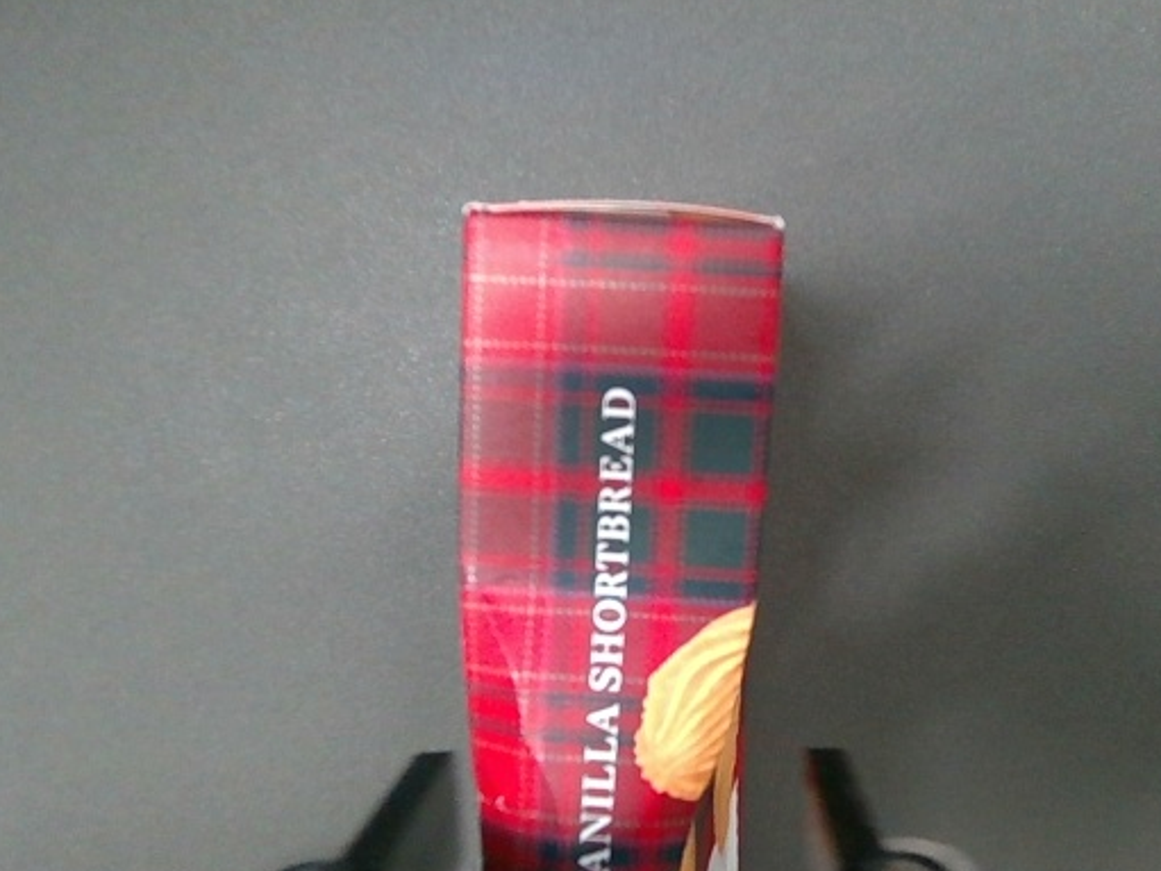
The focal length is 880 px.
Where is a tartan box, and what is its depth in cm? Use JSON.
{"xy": [619, 335], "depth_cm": 10.4}
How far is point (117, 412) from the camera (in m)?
0.21
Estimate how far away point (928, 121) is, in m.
0.20
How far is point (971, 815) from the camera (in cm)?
22.3
